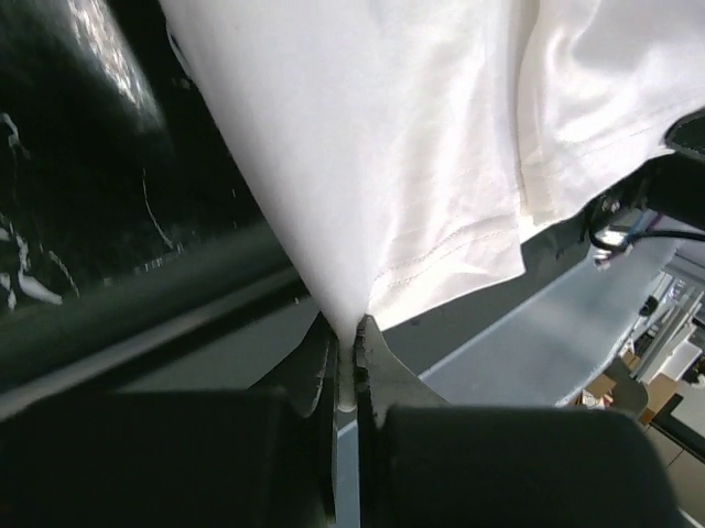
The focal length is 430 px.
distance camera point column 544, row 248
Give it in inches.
About 12.6 inches from the camera.

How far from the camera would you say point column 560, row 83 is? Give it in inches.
It's roughly 6.7 inches from the lens.

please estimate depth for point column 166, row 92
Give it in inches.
4.5 inches or so.

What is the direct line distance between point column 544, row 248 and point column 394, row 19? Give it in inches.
Just about 9.4 inches.

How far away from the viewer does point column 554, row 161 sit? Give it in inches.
Somewhere near 7.2 inches.

